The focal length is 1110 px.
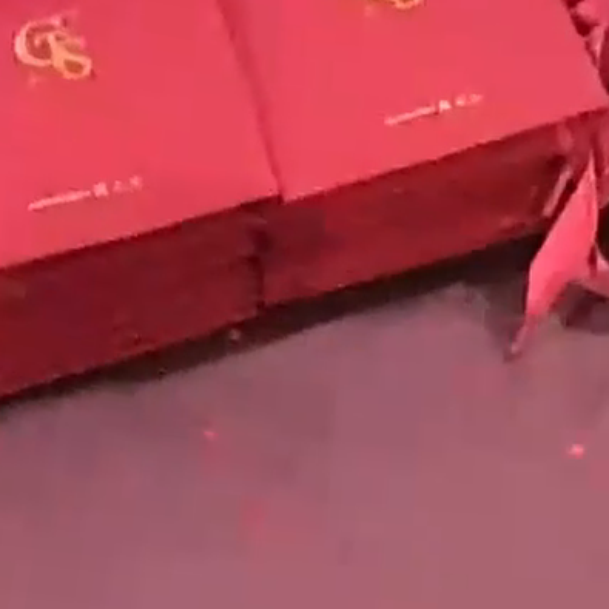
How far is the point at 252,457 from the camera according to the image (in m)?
0.454

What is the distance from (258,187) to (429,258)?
9.6cm

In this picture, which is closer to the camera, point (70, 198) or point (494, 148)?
point (70, 198)

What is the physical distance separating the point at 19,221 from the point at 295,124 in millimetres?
113

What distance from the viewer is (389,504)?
0.447m

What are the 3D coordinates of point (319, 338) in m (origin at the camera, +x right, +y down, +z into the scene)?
(0.007, 0.014, 0.473)

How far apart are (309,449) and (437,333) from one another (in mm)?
75

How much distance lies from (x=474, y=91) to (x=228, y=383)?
15.7 cm

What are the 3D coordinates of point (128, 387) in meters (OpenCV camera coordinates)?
(-0.073, 0.035, 0.472)

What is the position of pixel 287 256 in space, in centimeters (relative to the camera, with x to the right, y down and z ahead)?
(-0.7, -2.1, 47.8)

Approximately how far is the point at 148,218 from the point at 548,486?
0.630 ft

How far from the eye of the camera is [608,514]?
0.435 metres

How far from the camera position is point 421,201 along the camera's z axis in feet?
1.586

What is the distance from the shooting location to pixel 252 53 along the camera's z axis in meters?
0.458

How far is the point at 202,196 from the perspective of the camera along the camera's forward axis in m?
0.439

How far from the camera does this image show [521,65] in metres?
0.455

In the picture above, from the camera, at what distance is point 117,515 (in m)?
0.452

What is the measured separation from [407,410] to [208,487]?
87 mm

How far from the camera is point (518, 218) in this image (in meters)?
0.490
